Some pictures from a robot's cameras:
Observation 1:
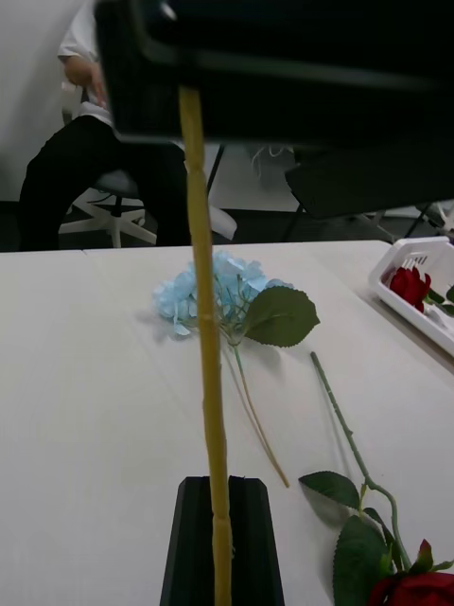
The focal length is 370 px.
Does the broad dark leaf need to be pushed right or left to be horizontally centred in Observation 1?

left

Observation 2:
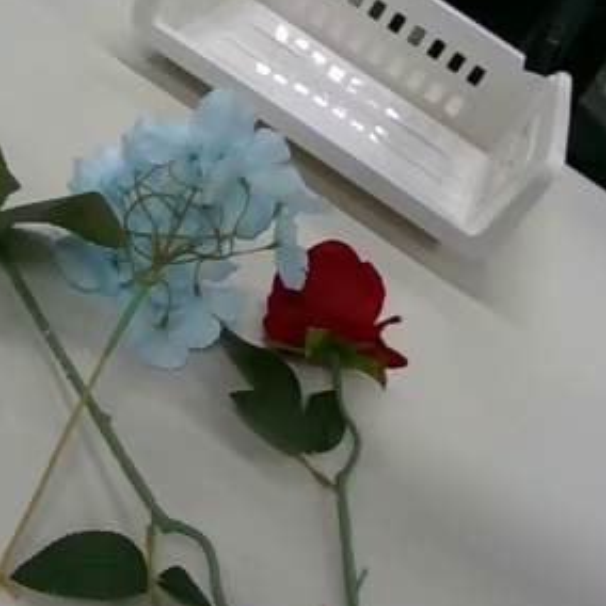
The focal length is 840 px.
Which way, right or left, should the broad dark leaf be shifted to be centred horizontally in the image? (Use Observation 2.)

right

